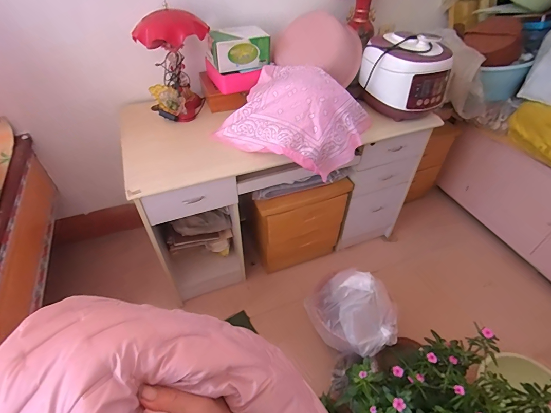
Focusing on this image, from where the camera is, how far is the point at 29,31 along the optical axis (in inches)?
35.17

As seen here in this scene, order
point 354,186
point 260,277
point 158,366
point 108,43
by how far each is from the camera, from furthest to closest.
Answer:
point 260,277
point 354,186
point 108,43
point 158,366

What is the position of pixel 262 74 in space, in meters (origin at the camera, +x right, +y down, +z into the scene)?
(-0.051, -0.520, 1.216)

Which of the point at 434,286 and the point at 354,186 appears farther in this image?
the point at 434,286

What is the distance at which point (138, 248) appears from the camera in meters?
1.84

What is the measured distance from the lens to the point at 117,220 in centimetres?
176.6

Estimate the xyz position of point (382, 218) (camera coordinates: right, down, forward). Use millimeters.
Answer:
(551, 60, 1598)

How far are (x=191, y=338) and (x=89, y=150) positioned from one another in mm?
1608

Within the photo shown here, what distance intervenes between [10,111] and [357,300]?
155.0 centimetres

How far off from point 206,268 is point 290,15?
4.448ft

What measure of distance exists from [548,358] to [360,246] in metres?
0.91

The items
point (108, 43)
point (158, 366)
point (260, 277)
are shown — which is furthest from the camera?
point (260, 277)

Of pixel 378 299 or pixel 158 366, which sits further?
pixel 378 299

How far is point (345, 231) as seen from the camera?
5.166ft

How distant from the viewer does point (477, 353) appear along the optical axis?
0.91 m

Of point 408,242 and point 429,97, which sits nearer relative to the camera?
point 429,97

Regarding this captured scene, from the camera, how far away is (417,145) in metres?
1.29

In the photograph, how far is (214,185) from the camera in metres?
1.05

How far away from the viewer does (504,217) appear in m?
1.63

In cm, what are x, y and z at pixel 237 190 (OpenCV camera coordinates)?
(-13.6, -5.7, 109.9)

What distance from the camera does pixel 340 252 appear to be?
65.07 inches

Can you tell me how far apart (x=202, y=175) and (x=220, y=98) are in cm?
39.5

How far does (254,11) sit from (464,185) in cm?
147.7
